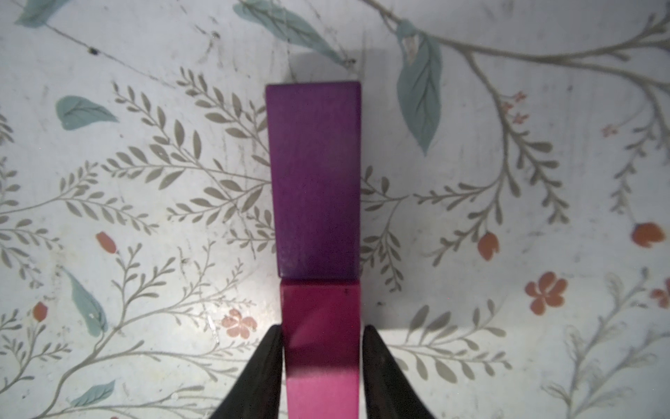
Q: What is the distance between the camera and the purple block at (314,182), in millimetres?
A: 75 millimetres.
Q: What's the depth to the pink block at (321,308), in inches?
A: 3.3 inches.
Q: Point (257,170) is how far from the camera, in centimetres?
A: 8.9 centimetres.
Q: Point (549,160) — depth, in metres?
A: 0.083 metres.
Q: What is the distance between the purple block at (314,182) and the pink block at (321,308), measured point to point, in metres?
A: 0.041 metres.
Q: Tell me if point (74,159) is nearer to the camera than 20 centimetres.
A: Yes.
